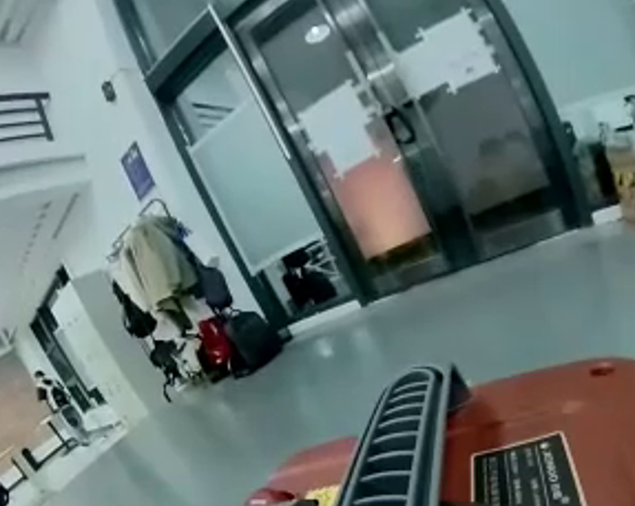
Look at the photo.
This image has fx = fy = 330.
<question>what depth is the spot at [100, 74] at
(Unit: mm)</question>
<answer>2937mm.</answer>
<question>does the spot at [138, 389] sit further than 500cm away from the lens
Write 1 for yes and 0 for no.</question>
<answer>0</answer>
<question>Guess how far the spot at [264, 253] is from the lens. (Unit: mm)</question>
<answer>3035mm.</answer>
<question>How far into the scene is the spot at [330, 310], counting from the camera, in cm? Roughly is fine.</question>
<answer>281cm.</answer>
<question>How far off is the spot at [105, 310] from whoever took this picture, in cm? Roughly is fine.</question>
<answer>333cm.</answer>
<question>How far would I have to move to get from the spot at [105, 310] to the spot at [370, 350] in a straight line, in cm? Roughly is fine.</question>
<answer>308cm.</answer>
